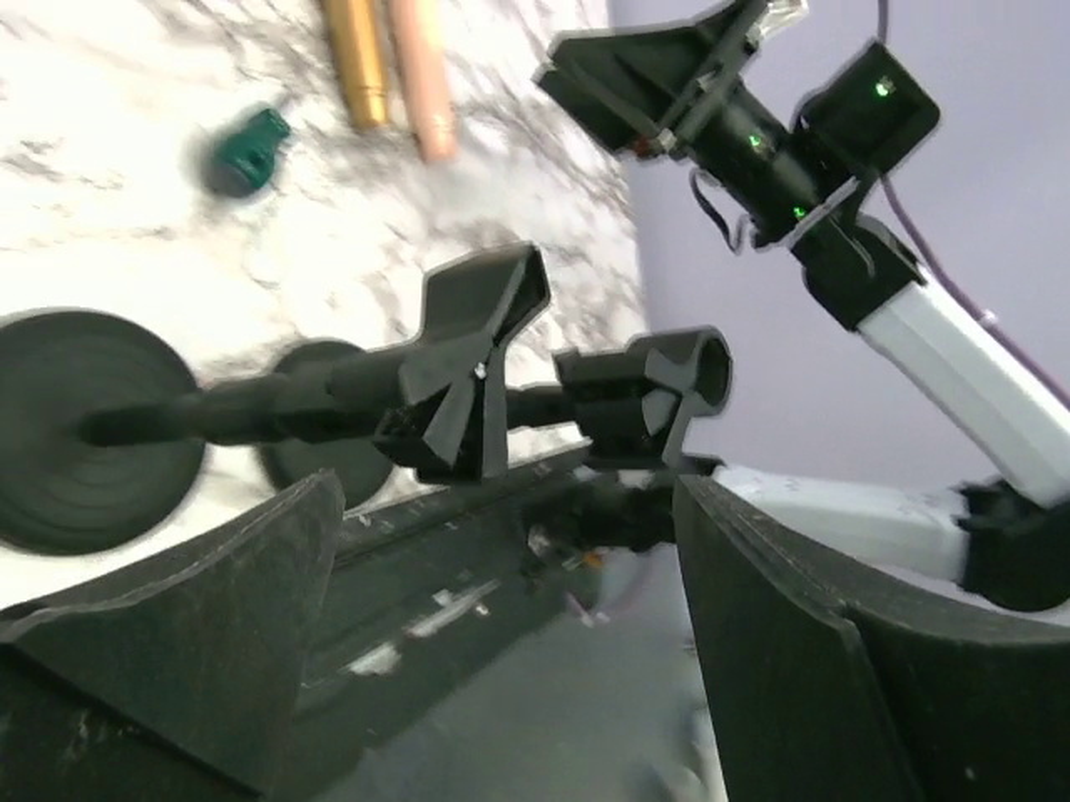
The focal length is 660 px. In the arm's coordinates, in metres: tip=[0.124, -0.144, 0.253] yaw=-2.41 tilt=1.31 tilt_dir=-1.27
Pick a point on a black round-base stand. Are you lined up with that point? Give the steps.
Black round-base stand: at (76, 497)
Where the gripper would land, going straight down: (57, 511)
Error right in the image ≈ 0.007 m
Error up in the image ≈ 0.006 m
Image right, in the arm's axes = (cos(yaw), sin(yaw)) = (cos(-2.41), sin(-2.41)) = (-0.744, -0.668)
Image up, in the arm's axes = (-sin(yaw), cos(yaw)) = (0.668, -0.744)
Move = error right × image right + error up × image up = 0.007 × (-0.744, -0.668) + 0.006 × (0.668, -0.744) = (-0.001, -0.009) m
New position = tip + move = (0.124, -0.144) + (-0.001, -0.009) = (0.123, -0.153) m
Distance to move = √((-0.001)² + (-0.009)²) = 0.009 m
Lined up (within 0.02 m)? 0.009 < 0.02, so yes
